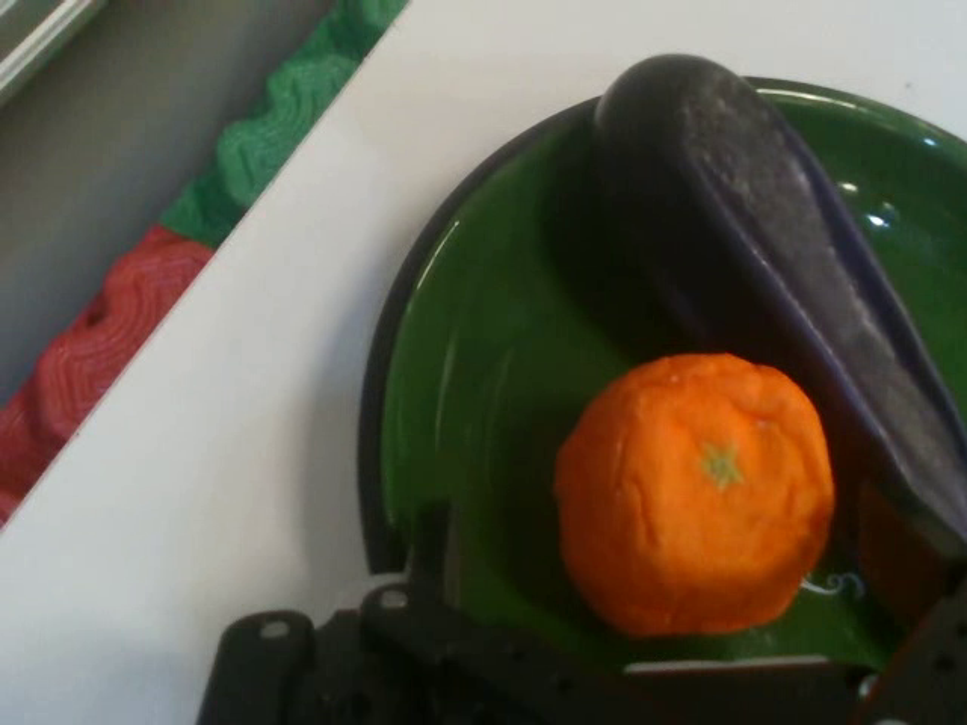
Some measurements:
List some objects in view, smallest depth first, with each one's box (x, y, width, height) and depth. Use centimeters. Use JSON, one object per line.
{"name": "purple eggplant", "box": [594, 56, 373, 563], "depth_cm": 21.8}
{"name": "green plate", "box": [360, 80, 607, 586], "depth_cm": 24.4}
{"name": "red and green fabric", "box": [0, 0, 405, 526], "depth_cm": 43.2}

